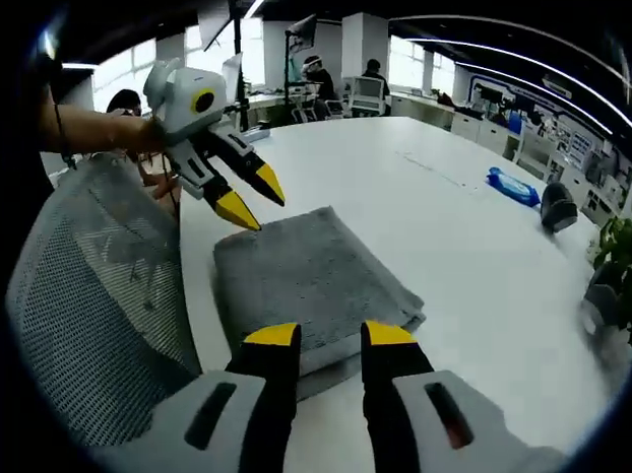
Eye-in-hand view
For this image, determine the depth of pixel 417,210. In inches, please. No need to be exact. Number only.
13

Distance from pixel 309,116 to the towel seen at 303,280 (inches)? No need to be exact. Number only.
99

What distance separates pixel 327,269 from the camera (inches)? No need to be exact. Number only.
9

